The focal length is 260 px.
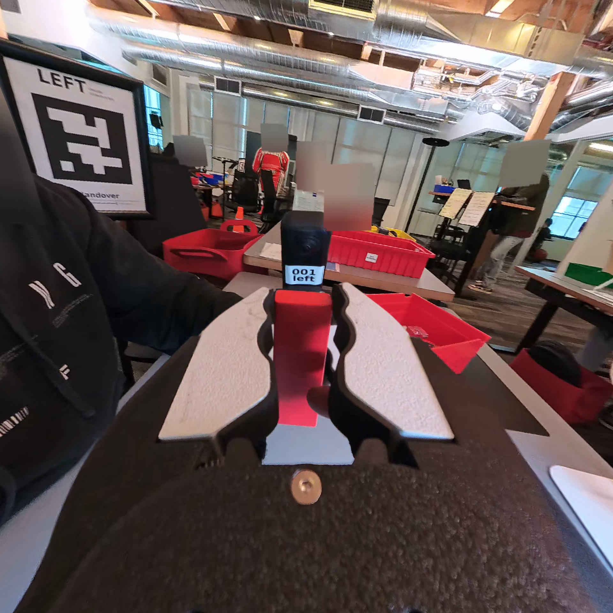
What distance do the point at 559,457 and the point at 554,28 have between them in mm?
4459

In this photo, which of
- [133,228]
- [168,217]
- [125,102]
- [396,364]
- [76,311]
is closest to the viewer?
[396,364]

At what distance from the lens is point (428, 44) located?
9.366ft

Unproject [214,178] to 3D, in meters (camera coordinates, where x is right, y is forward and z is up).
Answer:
(-1.732, 4.835, 2.398)

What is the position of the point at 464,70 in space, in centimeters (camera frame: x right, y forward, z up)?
(268.2, 435.9, 400.7)

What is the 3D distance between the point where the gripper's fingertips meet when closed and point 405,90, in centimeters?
627.7

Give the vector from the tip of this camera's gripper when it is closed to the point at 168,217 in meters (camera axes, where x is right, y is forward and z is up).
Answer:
(-0.563, 0.908, 0.354)

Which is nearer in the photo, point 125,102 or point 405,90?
point 125,102

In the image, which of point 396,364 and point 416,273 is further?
point 416,273

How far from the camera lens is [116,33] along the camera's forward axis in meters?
4.179

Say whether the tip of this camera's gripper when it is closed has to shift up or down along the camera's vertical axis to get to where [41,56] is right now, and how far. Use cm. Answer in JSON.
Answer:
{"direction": "up", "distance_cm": 45.7}

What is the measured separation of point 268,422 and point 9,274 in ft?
1.208

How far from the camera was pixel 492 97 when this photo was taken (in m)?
4.241

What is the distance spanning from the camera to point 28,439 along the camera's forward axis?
0.254m

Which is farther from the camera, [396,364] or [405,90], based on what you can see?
[405,90]

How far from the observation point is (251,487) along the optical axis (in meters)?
0.049

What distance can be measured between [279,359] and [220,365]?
0.207 ft

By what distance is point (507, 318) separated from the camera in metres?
3.049

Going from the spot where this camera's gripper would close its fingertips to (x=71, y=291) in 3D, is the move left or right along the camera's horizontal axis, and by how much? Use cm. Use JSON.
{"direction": "left", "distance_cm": 29.9}

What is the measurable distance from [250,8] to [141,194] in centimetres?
366.0

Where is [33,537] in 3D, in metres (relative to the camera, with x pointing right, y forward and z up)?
(-0.240, 0.226, -0.203)

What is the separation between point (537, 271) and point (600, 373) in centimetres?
91.1

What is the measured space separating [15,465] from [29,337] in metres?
0.121

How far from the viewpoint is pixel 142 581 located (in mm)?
39

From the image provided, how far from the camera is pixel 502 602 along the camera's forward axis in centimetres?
3.7

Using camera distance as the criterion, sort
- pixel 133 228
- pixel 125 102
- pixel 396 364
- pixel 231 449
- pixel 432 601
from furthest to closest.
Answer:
pixel 133 228
pixel 125 102
pixel 396 364
pixel 231 449
pixel 432 601

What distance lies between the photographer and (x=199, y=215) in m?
1.245
